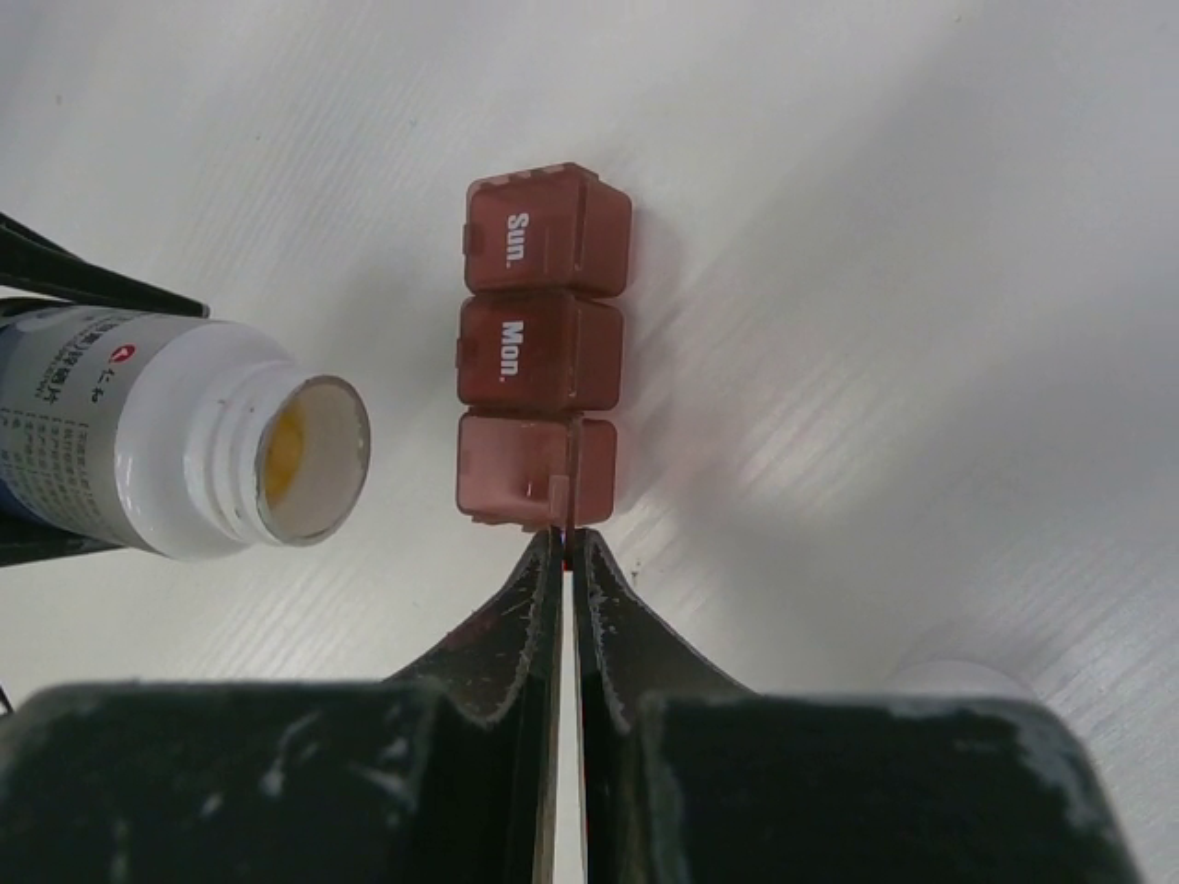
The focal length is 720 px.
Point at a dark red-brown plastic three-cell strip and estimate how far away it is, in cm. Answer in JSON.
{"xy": [546, 234], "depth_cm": 16.6}
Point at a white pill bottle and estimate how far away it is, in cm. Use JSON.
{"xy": [174, 437], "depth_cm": 12.8}
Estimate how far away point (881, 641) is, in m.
0.161
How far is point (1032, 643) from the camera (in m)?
0.149
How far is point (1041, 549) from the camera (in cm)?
14.8
